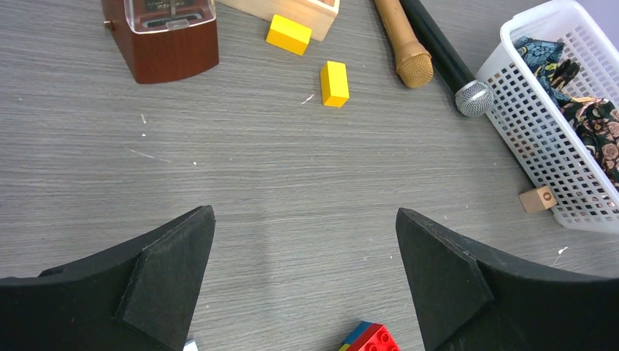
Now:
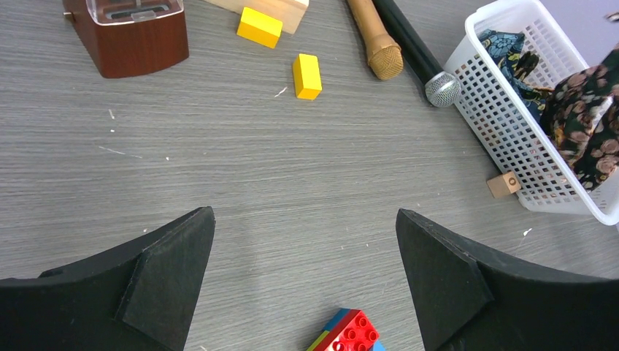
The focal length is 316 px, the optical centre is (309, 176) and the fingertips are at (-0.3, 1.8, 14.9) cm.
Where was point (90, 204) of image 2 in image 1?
[121, 206]
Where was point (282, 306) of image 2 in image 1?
[303, 315]
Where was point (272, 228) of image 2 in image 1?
[295, 236]
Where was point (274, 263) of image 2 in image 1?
[295, 272]
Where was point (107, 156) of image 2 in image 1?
[138, 159]
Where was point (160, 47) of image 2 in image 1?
[191, 55]
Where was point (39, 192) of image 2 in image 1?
[74, 193]
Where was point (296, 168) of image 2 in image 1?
[321, 176]
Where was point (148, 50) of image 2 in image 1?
[180, 57]
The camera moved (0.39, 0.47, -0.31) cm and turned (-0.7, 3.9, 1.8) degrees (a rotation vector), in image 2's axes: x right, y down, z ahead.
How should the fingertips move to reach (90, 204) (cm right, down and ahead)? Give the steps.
In image 1: (121, 206)
Lens distortion: small
Corrected for the turn = (121, 206) rotated by (0.7, -3.9, -1.8) degrees = (92, 210)
Parallax in y = 210 - 204 = 6 px, too small to triangulate
Depth ≈ 27.5 cm
Right of the camera ≈ -19.2 cm
Down from the camera ≈ 2.5 cm
Offset = (right, down, depth) - fingertips = (-19.2, 2.5, 27.5) - (-0.3, 1.8, 14.9) = (-18.9, 0.7, 12.6) cm
Between the fingers? no
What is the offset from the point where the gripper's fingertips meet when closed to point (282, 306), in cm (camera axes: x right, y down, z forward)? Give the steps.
In image 1: (303, 315)
Lens distortion: small
Corrected for the turn = (303, 315) rotated by (0.7, -3.9, -1.8) degrees = (286, 311)
Parallax in y = 311 - 306 = 5 px, too small to triangulate
Depth ≈ 31.4 cm
Right of the camera = (x - centre x) * depth / focal length = (282 - 309) * 31.4 / 316 = -2.7 cm
Down from the camera = (y - centre y) * depth / focal length = (306 - 176) * 31.4 / 316 = 12.9 cm
Offset = (right, down, depth) - fingertips = (-2.7, 12.9, 31.4) - (-0.3, 1.8, 14.9) = (-2.4, 11.1, 16.5) cm
Between the fingers? no
